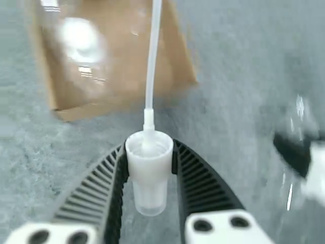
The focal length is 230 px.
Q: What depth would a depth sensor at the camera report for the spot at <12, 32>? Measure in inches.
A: Approximately 10.5 inches.
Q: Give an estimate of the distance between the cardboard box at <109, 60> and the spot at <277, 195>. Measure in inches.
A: Approximately 10.2 inches.
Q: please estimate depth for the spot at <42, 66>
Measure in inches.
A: Approximately 10.3 inches.
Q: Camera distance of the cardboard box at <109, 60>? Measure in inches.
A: Approximately 10.8 inches.
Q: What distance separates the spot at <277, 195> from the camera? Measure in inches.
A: Approximately 11.0 inches.
